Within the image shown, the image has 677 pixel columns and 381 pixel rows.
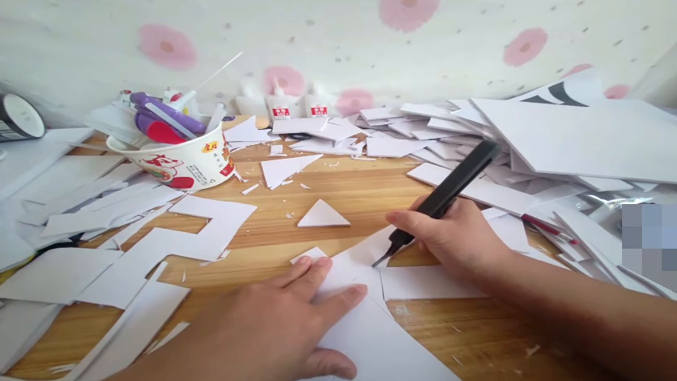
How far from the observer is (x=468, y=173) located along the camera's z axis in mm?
193

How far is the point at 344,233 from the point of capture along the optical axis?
0.929ft

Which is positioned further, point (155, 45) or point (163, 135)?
point (155, 45)

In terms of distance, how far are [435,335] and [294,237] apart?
0.18m

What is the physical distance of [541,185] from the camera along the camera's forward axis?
33.5 centimetres

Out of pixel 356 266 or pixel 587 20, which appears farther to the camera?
pixel 587 20

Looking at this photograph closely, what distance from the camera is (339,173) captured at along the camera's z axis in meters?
0.38

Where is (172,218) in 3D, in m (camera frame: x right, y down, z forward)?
(-0.198, 0.046, 0.306)

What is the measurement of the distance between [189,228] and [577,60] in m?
0.79

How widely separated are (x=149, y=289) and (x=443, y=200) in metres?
0.28

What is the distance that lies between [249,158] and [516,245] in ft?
1.33

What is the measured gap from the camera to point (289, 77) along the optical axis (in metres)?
0.47

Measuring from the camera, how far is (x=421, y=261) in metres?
0.25

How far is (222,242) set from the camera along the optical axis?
0.897ft

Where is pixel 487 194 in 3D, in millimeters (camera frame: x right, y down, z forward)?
(195, 7, 315)

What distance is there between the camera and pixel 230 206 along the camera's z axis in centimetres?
32.1

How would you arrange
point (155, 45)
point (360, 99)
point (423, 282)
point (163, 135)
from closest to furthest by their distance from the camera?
point (423, 282), point (163, 135), point (155, 45), point (360, 99)

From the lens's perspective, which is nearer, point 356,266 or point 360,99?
point 356,266

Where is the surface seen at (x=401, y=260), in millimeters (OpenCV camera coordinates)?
(65, 95, 247)

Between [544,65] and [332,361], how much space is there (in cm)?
72.5

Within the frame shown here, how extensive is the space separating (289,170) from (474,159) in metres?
0.27

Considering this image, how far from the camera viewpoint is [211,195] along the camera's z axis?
34.1 cm

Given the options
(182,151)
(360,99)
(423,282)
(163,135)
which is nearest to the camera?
(423,282)
